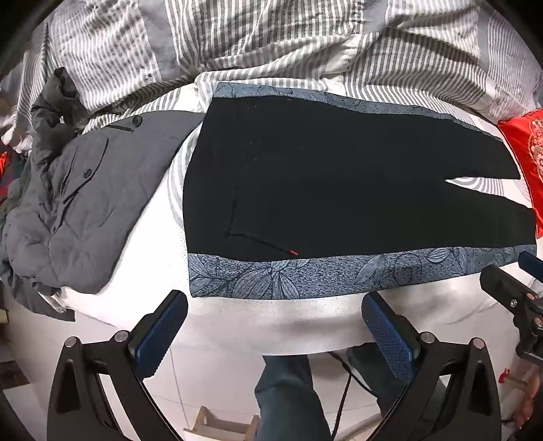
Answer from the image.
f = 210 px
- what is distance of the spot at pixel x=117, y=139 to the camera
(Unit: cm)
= 34.2
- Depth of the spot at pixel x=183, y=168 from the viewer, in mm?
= 297
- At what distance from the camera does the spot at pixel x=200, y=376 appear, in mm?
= 729
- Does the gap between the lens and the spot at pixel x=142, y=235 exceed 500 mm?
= no
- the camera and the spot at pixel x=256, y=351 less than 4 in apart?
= no
